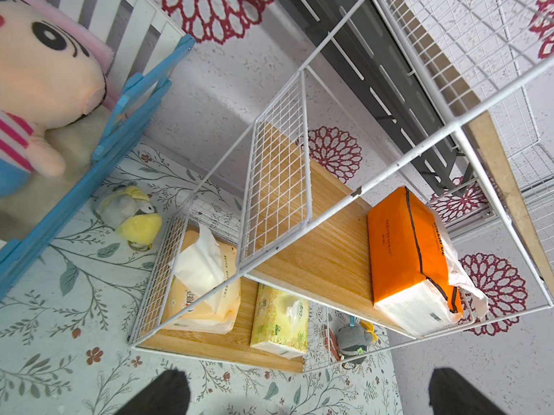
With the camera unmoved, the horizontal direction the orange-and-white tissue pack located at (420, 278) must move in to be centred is left.
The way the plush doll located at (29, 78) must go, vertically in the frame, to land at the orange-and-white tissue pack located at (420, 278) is down.
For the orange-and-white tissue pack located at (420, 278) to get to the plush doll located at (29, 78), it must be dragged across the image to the left.
